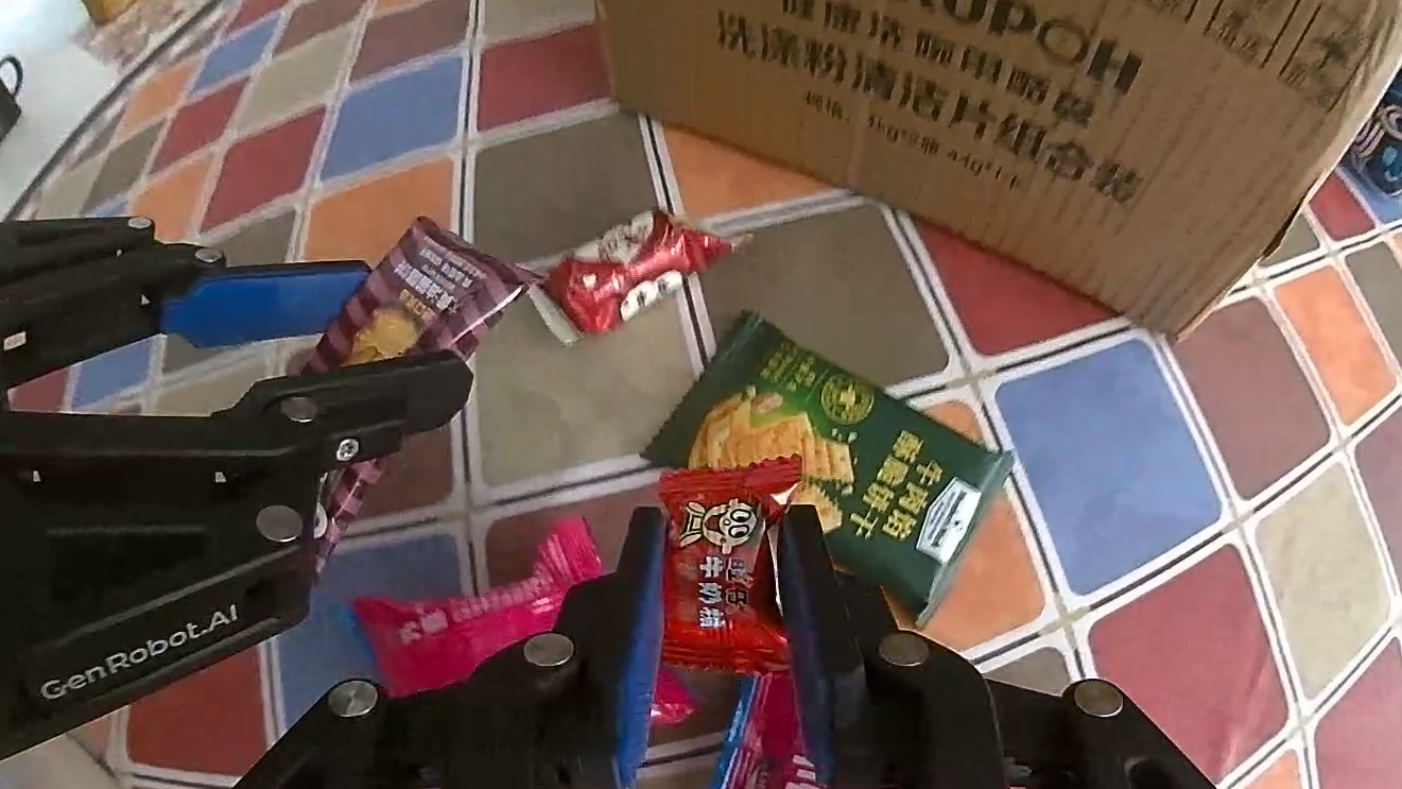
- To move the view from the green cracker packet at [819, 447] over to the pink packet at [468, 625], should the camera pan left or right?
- Left.
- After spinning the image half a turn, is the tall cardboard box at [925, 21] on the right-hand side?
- No.
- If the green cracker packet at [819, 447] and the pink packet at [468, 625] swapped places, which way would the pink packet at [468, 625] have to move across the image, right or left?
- Right.
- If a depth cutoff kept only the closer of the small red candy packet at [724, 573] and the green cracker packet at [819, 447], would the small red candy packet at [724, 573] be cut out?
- No.
